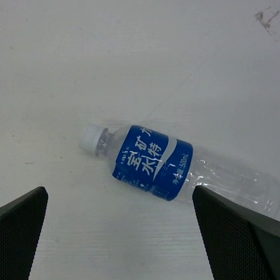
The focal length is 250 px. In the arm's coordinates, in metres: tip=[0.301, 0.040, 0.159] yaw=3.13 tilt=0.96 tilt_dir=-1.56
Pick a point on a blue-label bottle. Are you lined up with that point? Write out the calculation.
Blue-label bottle: at (152, 161)
Going straight down, the gripper lands at: (124, 182)
Error right in the image ~ 0.027 m
Error up in the image ~ 0.020 m
Image right, in the arm's axes = (cos(yaw), sin(yaw)) = (cos(3.13), sin(3.13)) = (-1.000, 0.012)
Image up, in the arm's axes = (-sin(yaw), cos(yaw)) = (-0.012, -1.000)
Move = error right * image right + error up * image up = 0.027 * (-1.000, 0.012) + 0.020 * (-0.012, -1.000) = (-0.027, -0.020) m
Goal = tip + move = (0.301, 0.040) + (-0.027, -0.020) = (0.274, 0.020) m
Distance to move = sqrt((-0.027)**2 + (-0.020)**2) = 0.034 m
Lined up (within 0.02 m)? 0.034 >= 0.02, so no
